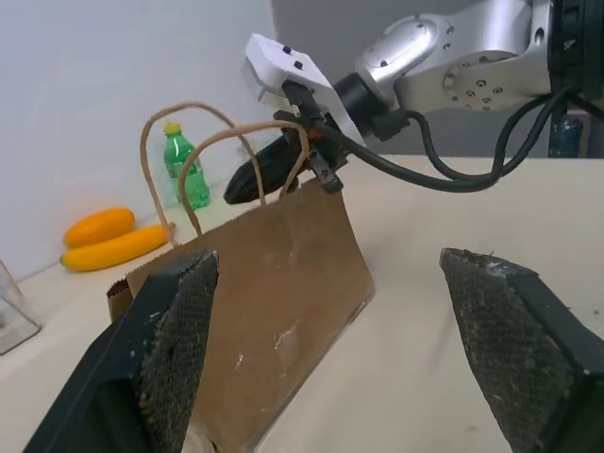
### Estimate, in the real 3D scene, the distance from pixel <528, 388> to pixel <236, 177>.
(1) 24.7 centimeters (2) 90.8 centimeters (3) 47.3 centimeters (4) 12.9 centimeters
1

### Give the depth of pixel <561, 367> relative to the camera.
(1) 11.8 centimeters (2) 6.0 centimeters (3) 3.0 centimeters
2

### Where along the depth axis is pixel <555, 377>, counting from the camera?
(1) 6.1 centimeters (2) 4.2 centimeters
1

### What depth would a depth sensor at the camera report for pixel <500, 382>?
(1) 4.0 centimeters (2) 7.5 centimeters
2

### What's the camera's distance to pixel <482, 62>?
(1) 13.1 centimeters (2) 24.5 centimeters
2

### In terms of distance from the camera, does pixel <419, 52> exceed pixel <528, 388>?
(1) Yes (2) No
1

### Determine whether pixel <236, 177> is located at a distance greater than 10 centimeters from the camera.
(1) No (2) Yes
2

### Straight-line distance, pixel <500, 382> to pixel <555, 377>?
1.6 centimeters

